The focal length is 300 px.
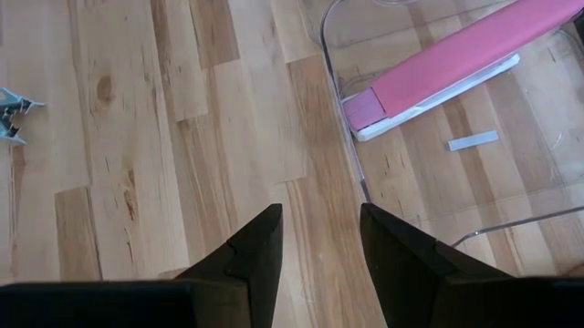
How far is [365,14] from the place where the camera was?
0.304 metres

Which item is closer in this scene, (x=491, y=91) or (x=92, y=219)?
(x=491, y=91)

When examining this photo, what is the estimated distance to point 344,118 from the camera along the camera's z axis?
0.286 m

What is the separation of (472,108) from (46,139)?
1.428 feet

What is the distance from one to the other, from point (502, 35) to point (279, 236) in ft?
0.720

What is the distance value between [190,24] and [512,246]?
38.2 cm

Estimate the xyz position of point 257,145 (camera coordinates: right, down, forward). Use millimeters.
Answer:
(-39, -19, 293)

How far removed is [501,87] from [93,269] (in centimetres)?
42.7

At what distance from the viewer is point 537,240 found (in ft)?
0.813

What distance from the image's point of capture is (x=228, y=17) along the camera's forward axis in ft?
1.052

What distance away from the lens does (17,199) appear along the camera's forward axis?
0.307 metres

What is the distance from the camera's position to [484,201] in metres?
0.258

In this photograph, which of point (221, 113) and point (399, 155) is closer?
point (399, 155)

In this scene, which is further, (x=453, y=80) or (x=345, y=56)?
(x=345, y=56)

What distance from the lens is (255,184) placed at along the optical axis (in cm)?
28.6

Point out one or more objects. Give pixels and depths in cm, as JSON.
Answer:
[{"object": "pink stapler", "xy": [456, 64], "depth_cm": 21.2}]

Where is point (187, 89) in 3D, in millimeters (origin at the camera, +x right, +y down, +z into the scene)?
(-115, -79, 310)

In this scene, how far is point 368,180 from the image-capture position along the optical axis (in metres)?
0.272
